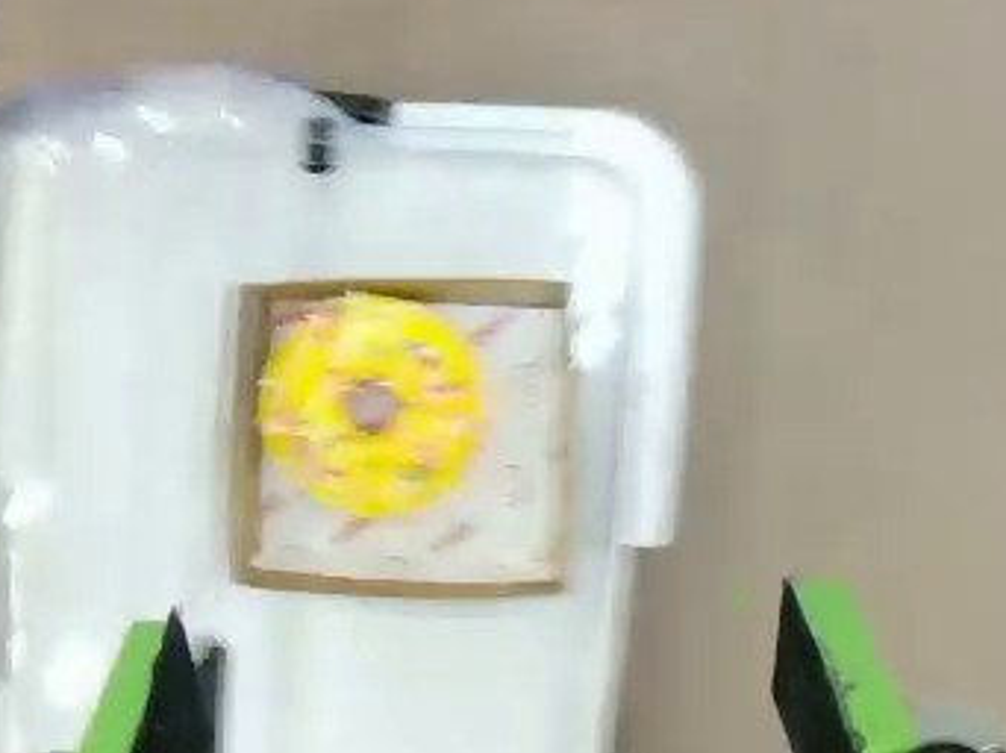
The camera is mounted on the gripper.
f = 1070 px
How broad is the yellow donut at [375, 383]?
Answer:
3.7 inches
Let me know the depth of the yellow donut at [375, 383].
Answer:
17.2 inches
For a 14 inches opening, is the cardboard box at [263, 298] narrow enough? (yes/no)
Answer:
yes
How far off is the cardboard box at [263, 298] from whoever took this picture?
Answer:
17.4 inches
